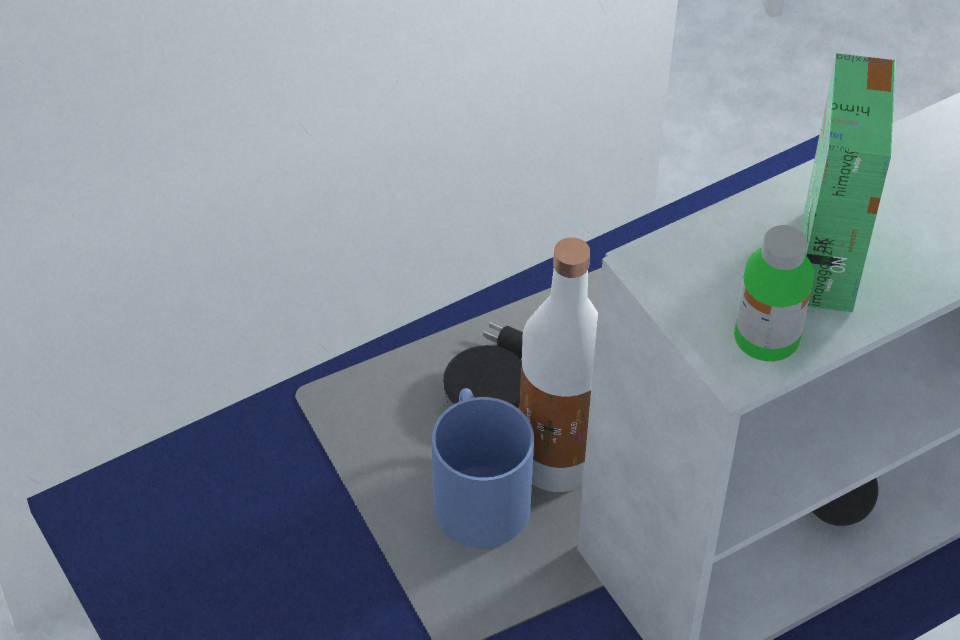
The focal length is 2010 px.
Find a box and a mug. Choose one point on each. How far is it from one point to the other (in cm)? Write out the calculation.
Box: at (848, 177), depth ~ 137.6 cm
Mug: at (482, 452), depth ~ 186.8 cm
Offset across the image ~ 33.4 cm
Depth offset = 186.8 - 137.6 = 49.2 cm
Straight-line distance = sqrt(offset across the image**2 + depth offset**2) = sqrt(33.4**2 + 49.2**2) = 59.5 cm
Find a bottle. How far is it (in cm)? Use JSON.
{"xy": [560, 371], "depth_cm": 173.0}
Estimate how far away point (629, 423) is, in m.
1.601
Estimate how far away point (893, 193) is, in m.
1.561
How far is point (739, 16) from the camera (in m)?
3.286
